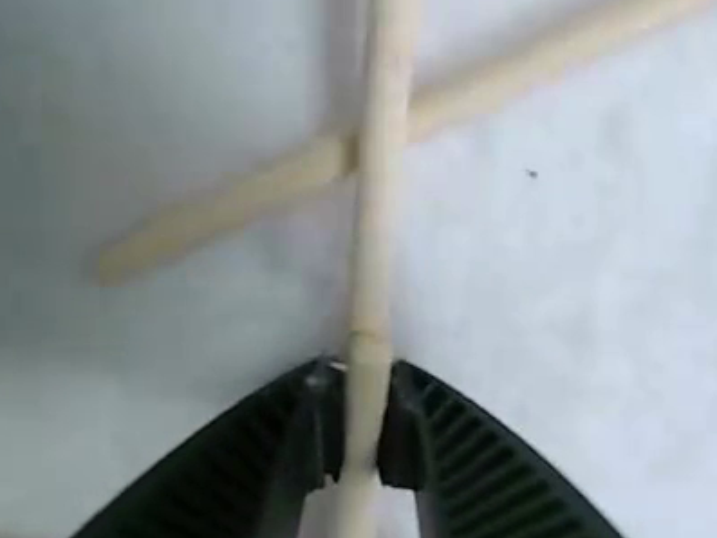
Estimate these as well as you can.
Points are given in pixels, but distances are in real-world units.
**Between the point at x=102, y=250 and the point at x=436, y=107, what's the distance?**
5.6 cm

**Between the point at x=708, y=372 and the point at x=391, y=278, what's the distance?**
5.5 cm

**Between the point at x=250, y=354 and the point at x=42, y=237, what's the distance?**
3.7 cm

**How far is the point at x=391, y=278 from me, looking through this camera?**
13.0 cm

